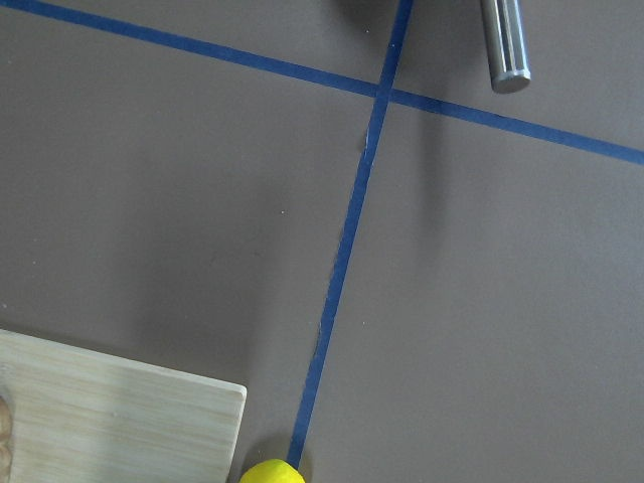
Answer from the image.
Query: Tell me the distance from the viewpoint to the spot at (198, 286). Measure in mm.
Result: Its depth is about 345 millimetres.
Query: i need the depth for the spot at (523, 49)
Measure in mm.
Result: It's about 234 millimetres away.
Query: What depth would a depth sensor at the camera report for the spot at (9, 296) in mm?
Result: The spot at (9, 296) sits about 342 millimetres away.
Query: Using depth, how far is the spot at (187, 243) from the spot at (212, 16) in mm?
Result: They're about 170 millimetres apart.
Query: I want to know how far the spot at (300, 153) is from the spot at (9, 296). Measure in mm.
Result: Around 239 millimetres, point to point.
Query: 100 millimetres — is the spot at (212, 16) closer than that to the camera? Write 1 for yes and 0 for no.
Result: 0
